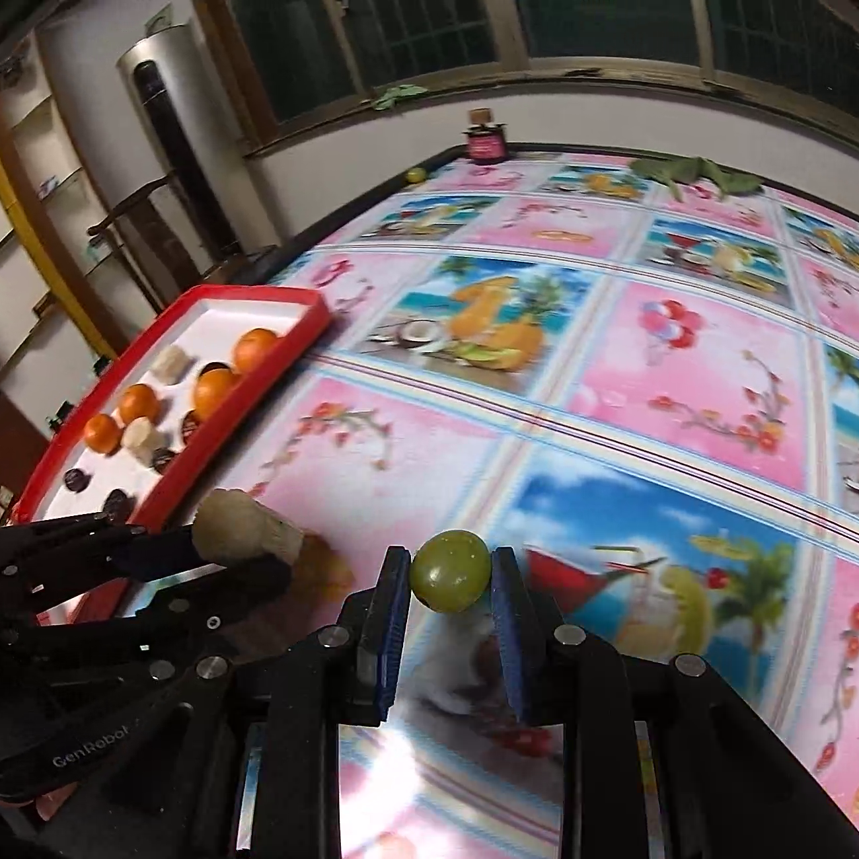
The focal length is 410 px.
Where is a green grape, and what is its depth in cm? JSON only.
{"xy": [451, 580], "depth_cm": 11.0}
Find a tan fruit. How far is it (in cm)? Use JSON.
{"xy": [238, 536], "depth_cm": 12.7}
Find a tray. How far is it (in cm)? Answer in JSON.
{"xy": [225, 423], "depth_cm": 21.4}
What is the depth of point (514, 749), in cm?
10.8
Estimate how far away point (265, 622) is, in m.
0.154
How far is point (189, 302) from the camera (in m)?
0.334
